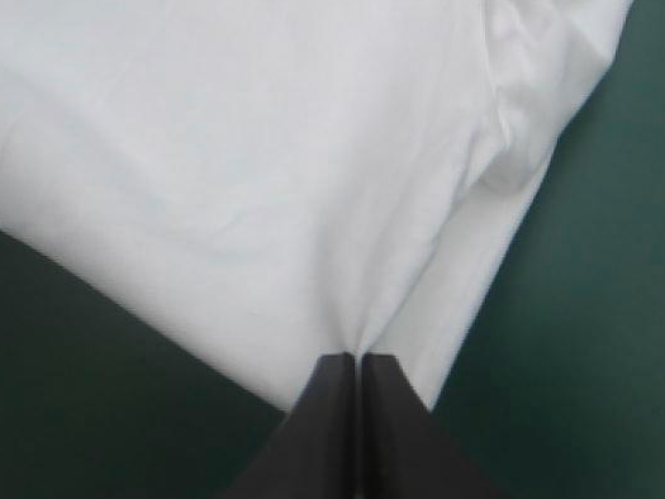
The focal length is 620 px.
Operator: Distance from the surface at <460, 100> to the T-shirt near <260, 152>? Use a full sentence.
Robot: The distance separating the T-shirt near <260, 152> and the surface at <460, 100> is roughly 2.7 in.
Operator: What's the range from the camera to the T-shirt near <260, 152>? Use a full sentence.
Robot: The T-shirt near <260, 152> is at a depth of 8.3 in.
Operator: How far is the surface at <5, 351> from me, looking through this camera? Use a full sentence.
Robot: The z-distance from the camera to the surface at <5, 351> is 10.3 in.
